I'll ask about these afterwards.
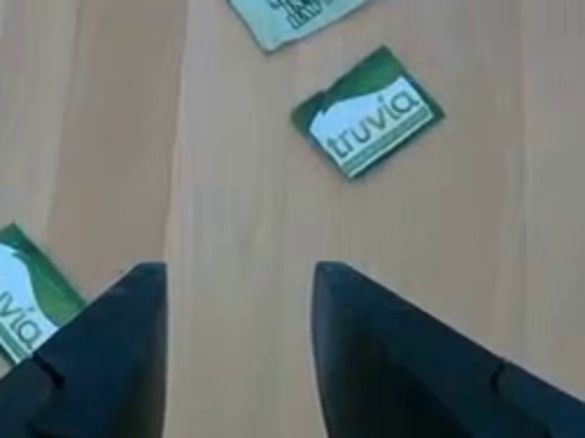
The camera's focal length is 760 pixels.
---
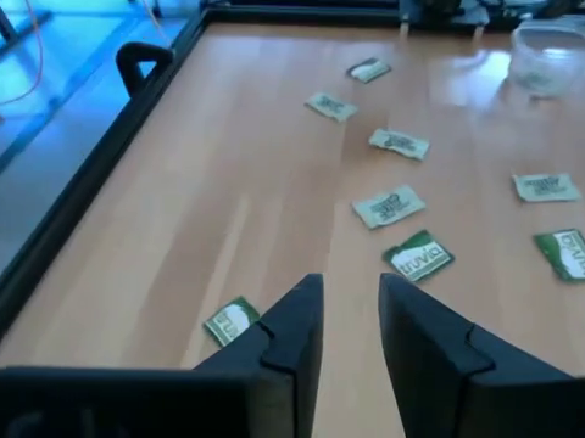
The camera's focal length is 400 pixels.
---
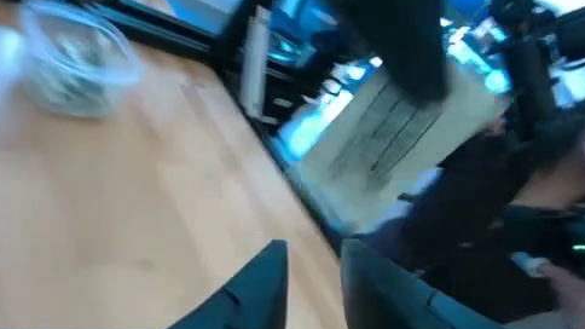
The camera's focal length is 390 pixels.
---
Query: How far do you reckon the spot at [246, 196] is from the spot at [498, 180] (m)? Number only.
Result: 0.548
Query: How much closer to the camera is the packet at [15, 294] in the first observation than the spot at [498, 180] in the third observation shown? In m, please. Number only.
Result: 0.464
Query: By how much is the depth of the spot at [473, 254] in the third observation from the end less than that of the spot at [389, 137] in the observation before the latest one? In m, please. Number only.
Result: 0.124
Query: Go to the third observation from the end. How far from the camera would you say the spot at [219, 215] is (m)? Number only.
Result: 0.304
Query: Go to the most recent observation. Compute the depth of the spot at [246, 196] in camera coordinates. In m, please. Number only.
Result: 0.414
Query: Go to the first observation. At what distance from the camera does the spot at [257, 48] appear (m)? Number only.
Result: 0.320
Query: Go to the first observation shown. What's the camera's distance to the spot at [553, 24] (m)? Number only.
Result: 0.335
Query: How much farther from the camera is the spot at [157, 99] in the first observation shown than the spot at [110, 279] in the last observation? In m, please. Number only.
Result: 0.068
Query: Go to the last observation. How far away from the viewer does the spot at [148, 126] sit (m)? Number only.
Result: 0.386
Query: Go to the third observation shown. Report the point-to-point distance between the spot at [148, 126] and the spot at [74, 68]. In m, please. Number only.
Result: 0.104
